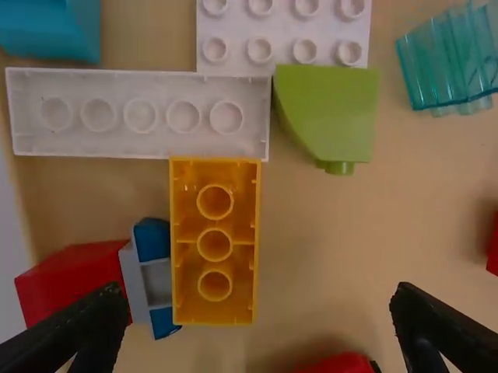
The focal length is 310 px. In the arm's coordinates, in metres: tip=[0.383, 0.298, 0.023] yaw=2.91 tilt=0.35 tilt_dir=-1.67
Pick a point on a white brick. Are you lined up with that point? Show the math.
White brick: pixel (141, 114)
Going straight down, the gripper lands at: (259, 274)
Offset right in the picture ≈ -0.045 m
Offset up in the picture ≈ 0.060 m
Picture right, in the arm's axes = (cos(yaw), sin(yaw)) = (cos(2.91), sin(2.91)) = (-0.973, 0.230)
Picture up, in the arm's axes = (-sin(yaw), cos(yaw)) = (-0.230, -0.973)
Move = offset right · picture right + offset up · picture up = -0.045 · (-0.973, 0.230) + 0.060 · (-0.230, -0.973) = (0.030, -0.069) m
Target = tip + move = (0.383, 0.298) + (0.030, -0.069) = (0.413, 0.229) m
Distance to move = √(0.030² + (-0.069)²) = 0.075 m
Lined up (within 0.02 m)? 0.075 ≥ 0.02, so no
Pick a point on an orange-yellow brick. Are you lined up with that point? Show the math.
Orange-yellow brick: pixel (215, 243)
Going straight down, the gripper lands at: (259, 274)
Offset right in the picture ≈ -0.017 m
Offset up in the picture ≈ 0.011 m
Picture right, in the arm's axes = (cos(yaw), sin(yaw)) = (cos(2.91), sin(2.91)) = (-0.973, 0.230)
Picture up, in the arm's axes = (-sin(yaw), cos(yaw)) = (-0.230, -0.973)
Move = offset right · picture right + offset up · picture up = -0.017 · (-0.973, 0.230) + 0.011 · (-0.230, -0.973) = (0.014, -0.015) m
Target = tip + move = (0.383, 0.298) + (0.014, -0.015) = (0.397, 0.283) m
Distance to move = √(0.014² + (-0.015)²) = 0.021 m
Lined up (within 0.02 m)? 0.021 ≥ 0.02, so no
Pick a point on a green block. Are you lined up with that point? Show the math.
Green block: pixel (334, 113)
Going straight down, the gripper lands at: (259, 274)
Offset right in the picture ≈ 0.024 m
Offset up in the picture ≈ 0.058 m
Picture right, in the arm's axes = (cos(yaw), sin(yaw)) = (cos(2.91), sin(2.91)) = (-0.973, 0.230)
Picture up, in the arm's axes = (-sin(yaw), cos(yaw)) = (-0.230, -0.973)
Move = offset right · picture right + offset up · picture up = 0.024 · (-0.973, 0.230) + 0.058 · (-0.230, -0.973) = (-0.037, -0.051) m
Target = tip + move = (0.383, 0.298) + (-0.037, -0.051) = (0.346, 0.247) m
Distance to move = √((-0.037)² + (-0.051)²) = 0.063 m
Lined up (within 0.02 m)? 0.063 ≥ 0.02, so no
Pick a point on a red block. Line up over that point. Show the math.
Red block: pixel (74, 282)
Going straight down, the gripper lands at: (259, 274)
Offset right in the picture ≈ -0.068 m
Offset up in the picture ≈ -0.002 m
Picture right, in the arm's axes = (cos(yaw), sin(yaw)) = (cos(2.91), sin(2.91)) = (-0.973, 0.230)
Picture up, in the arm's axes = (-sin(yaw), cos(yaw)) = (-0.230, -0.973)
Move = offset right · picture right + offset up · picture up = -0.068 · (-0.973, 0.230) + (-0.002) · (-0.230, -0.973) = (0.067, -0.014) m
Target = tip + move = (0.383, 0.298) + (0.067, -0.014) = (0.450, 0.284) m
Distance to move = √(0.067² + (-0.014)²) = 0.068 m
Lined up to begin with (within 0.02 m)? 0.068 ≥ 0.02, so no
